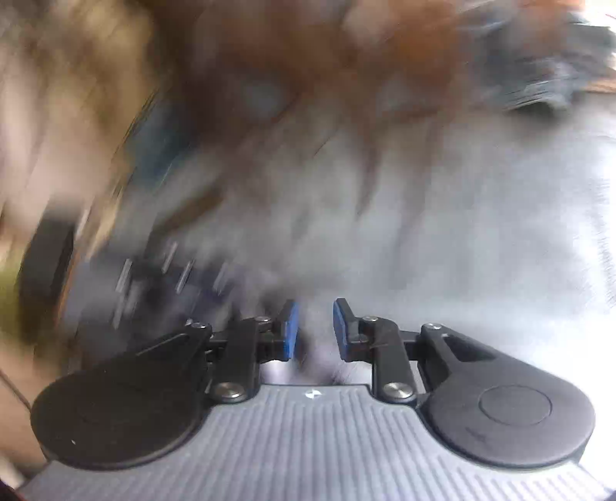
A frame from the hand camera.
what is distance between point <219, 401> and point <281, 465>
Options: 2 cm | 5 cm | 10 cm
2 cm
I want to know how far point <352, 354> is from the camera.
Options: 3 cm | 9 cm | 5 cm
9 cm
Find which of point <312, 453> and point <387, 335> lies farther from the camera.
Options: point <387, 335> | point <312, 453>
point <387, 335>
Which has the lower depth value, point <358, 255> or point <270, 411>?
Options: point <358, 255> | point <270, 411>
point <270, 411>
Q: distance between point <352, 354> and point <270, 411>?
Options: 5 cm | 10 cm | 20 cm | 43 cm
5 cm
